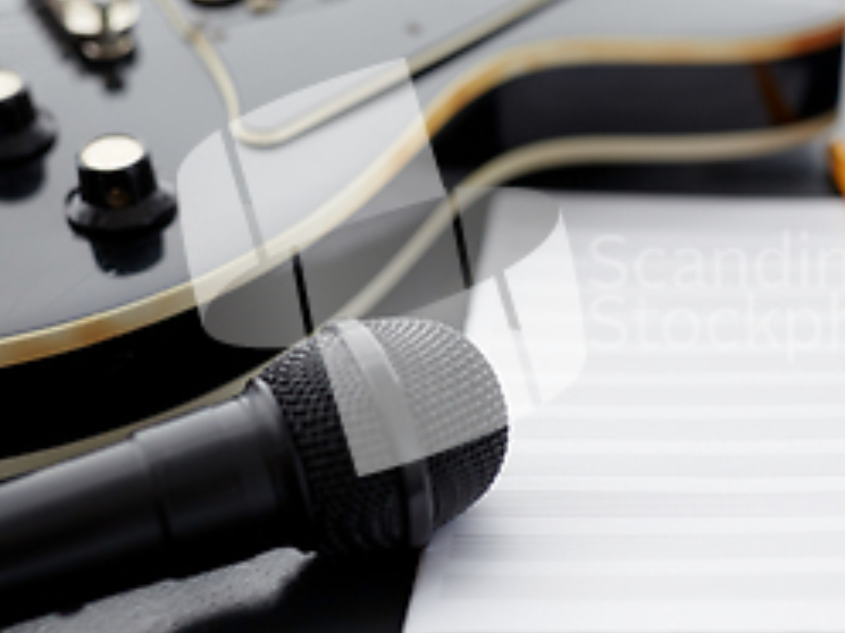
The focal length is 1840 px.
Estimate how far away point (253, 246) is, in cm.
55.3
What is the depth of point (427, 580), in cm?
50.5
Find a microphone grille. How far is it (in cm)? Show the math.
Pixel: (434, 410)
Endpoints: (304, 474), (492, 372)
Size in the image = √((492 - 304)² + (474 - 372)²) = 214 px
Actual size ≈ 5.7 cm
Distance from the camera = focal length × actual size / size in the image = 1840 × 5.7 / 214 = 49.0 cm
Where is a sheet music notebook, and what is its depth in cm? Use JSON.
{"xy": [771, 454], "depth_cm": 54.1}
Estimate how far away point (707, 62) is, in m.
0.687
